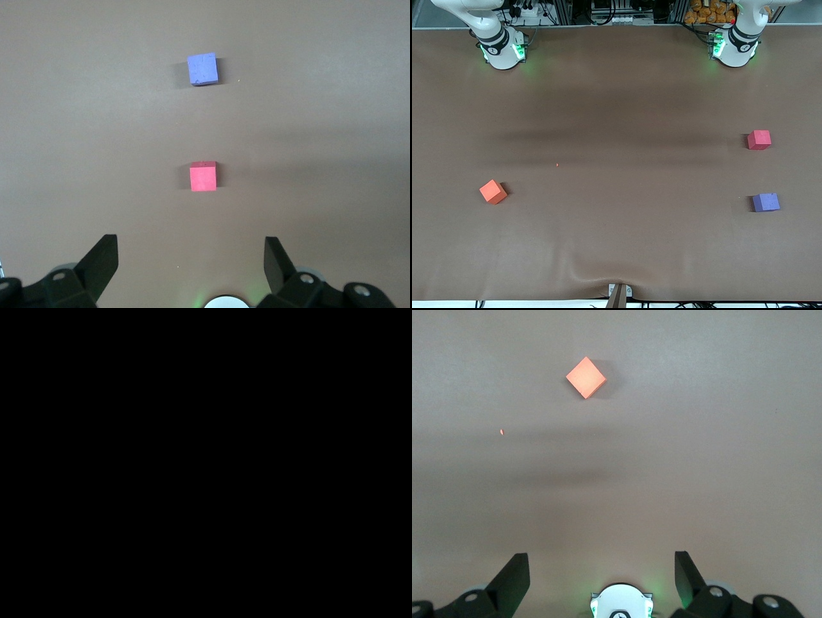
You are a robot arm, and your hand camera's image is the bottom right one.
- The orange block @ (x=586, y=378), relative to the gripper: left side or right side?
- That's left.
